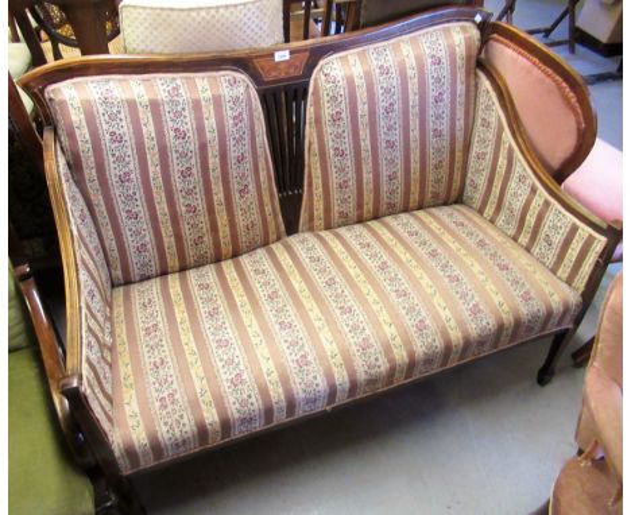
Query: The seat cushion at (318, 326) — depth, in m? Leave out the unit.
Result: 1.62
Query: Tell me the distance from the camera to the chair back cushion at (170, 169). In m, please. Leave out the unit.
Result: 1.64
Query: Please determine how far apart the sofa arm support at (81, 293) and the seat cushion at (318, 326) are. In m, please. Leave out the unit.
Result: 0.51
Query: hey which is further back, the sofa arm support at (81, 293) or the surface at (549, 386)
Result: surface at (549, 386)
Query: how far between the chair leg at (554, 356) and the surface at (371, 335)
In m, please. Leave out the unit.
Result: 0.58
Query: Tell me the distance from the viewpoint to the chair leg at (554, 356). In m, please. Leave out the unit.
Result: 1.90
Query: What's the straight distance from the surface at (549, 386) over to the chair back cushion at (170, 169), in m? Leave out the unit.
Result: 1.15
